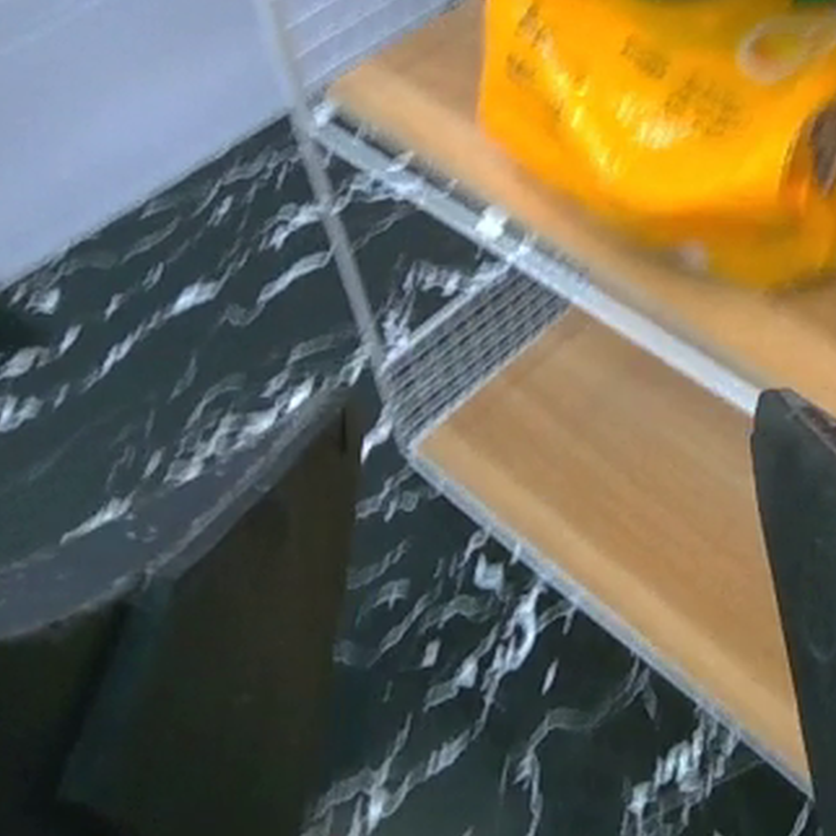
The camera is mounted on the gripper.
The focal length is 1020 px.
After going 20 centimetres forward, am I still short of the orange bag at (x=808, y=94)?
No
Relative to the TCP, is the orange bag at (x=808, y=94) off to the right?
Yes
